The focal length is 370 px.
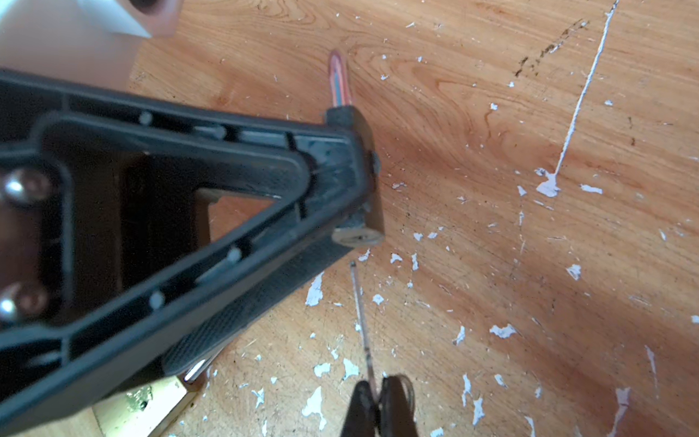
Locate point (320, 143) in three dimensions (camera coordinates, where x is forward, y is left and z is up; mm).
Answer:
(80, 6, 16)

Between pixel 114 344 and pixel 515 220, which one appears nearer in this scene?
pixel 114 344

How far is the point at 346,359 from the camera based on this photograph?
0.20 m

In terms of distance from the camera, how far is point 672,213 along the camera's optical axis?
16.8cm

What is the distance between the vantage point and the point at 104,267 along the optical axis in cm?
8.5

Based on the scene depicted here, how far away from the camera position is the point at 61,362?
7.4 centimetres

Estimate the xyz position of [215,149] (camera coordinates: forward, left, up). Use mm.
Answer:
(80, 28, 14)

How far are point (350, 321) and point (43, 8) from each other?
169 mm

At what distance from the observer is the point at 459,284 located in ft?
0.63

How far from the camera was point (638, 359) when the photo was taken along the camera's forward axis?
6.14 inches

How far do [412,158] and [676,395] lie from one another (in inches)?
6.35

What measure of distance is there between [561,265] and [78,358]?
0.19 m

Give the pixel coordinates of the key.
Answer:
(360, 309)

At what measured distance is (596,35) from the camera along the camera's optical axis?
8.28 inches

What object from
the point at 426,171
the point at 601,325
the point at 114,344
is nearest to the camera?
the point at 114,344

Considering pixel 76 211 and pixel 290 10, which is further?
pixel 290 10

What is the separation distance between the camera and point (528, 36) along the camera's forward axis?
8.88 inches

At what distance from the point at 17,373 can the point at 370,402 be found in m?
0.07
